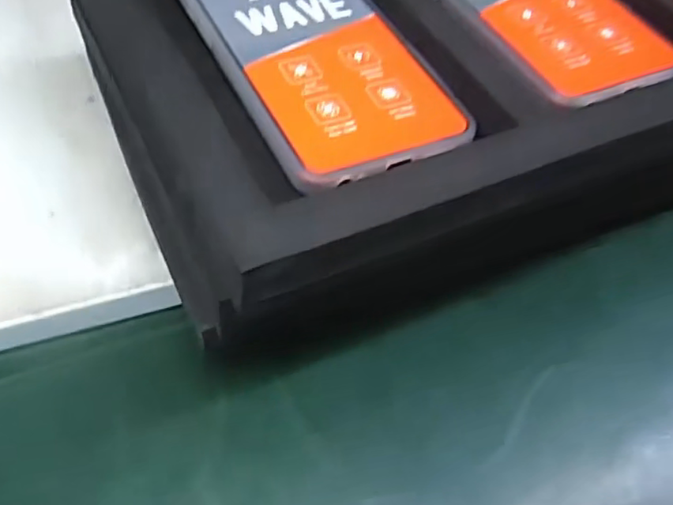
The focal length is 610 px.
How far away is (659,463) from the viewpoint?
28.7 cm

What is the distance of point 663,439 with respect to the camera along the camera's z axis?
293 millimetres

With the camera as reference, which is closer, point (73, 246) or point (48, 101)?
point (73, 246)

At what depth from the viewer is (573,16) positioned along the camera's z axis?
29.9 centimetres

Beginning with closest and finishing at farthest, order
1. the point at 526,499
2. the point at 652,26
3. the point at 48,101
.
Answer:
1. the point at 526,499
2. the point at 652,26
3. the point at 48,101

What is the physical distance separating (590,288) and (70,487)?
0.916 ft

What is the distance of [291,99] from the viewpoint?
23.9 cm

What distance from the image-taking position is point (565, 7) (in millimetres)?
302

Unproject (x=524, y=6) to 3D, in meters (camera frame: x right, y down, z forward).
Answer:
(0.086, -0.113, 0.299)

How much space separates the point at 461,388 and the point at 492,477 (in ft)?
0.144

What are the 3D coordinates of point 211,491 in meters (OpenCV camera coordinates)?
(-0.054, 0.102, 0.247)

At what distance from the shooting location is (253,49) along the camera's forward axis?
254 millimetres

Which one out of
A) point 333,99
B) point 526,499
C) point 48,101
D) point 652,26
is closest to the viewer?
point 333,99

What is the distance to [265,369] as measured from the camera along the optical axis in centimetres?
27.9

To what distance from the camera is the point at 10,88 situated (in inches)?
13.77

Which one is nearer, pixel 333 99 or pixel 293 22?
pixel 333 99

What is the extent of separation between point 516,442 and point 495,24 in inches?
7.52

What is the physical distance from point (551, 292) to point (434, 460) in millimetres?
117

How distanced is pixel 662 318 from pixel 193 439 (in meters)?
0.246

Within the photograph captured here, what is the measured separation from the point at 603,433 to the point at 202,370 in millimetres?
190

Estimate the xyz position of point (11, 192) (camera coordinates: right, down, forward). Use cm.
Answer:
(-17.1, -3.1, 30.7)

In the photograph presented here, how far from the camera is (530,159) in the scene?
0.222 meters
